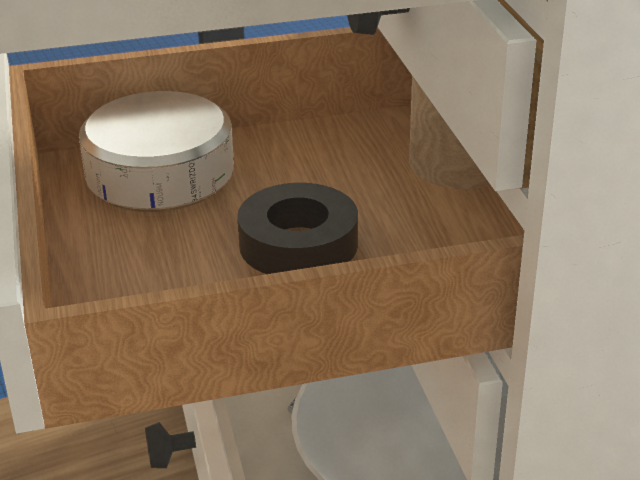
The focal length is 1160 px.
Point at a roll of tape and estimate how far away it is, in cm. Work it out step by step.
Position in the image: (297, 213)
Opposite edges: (238, 234), (357, 216)
Apparent size = √((357 - 238)² + (234 - 216)²) = 120 px
True size ≈ 6.2 cm
Distance from the camera = focal length · true size / apparent size = 1160 · 6.2 / 120 = 59.9 cm
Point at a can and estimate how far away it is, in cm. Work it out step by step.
Position in the image: (157, 151)
Opposite edges: (82, 156), (232, 146)
Apparent size = √((232 - 82)² + (156 - 146)²) = 150 px
True size ≈ 8.2 cm
Distance from the camera = focal length · true size / apparent size = 1160 · 8.2 / 150 = 63.4 cm
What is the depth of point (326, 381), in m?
0.74
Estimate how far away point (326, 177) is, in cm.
66.6
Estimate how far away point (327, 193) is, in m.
0.61
